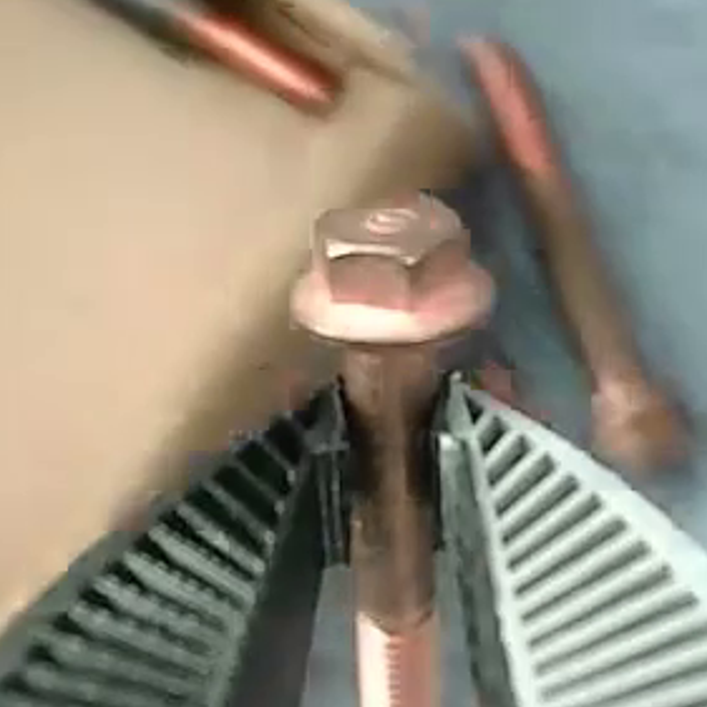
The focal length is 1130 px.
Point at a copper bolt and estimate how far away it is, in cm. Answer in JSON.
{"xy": [640, 426], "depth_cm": 18.6}
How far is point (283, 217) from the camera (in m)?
0.217
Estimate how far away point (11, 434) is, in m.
0.230
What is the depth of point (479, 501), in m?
0.107
